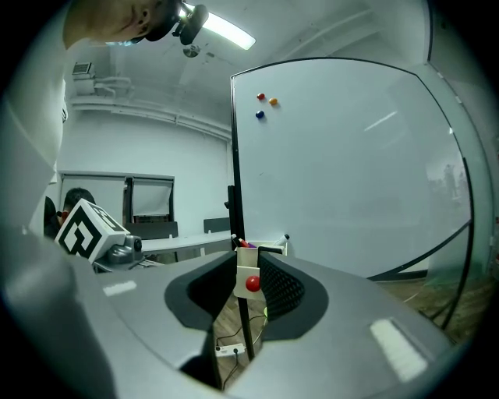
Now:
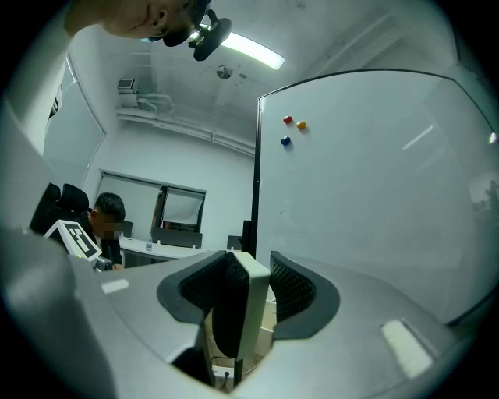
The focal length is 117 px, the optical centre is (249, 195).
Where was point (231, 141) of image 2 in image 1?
[197, 122]
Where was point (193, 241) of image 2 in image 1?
[169, 231]
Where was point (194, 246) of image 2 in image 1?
[171, 236]
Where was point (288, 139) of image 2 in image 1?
[261, 112]
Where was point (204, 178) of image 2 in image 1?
[170, 164]
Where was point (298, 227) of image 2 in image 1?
[277, 185]
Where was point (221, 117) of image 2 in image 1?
[184, 97]
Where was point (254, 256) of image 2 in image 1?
[242, 217]
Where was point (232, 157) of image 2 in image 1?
[198, 139]
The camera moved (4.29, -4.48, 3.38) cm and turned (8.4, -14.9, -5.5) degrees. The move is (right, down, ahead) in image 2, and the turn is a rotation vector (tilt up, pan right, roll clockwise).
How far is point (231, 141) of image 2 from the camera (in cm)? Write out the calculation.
In image 1: (197, 122)
Lens distortion: too large to triangulate
Depth by eye ~ 224.6 cm
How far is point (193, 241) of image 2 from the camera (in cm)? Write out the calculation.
In image 1: (169, 231)
Lens distortion: too large to triangulate
Depth by eye ~ 174.9 cm
